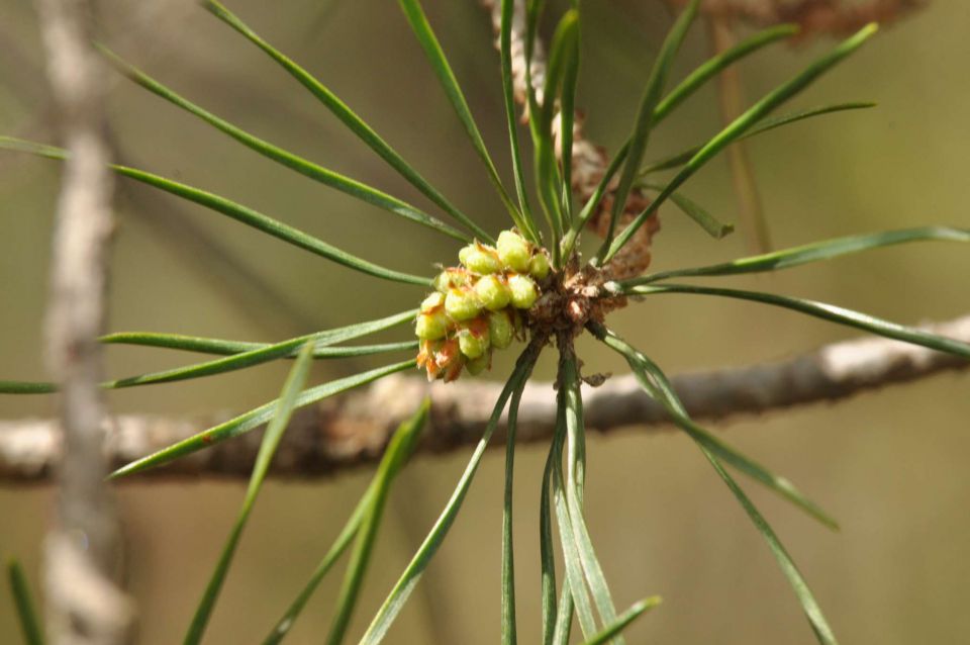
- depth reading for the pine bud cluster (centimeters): 10.1
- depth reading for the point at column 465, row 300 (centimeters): 10.0
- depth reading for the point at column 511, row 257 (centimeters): 10.3
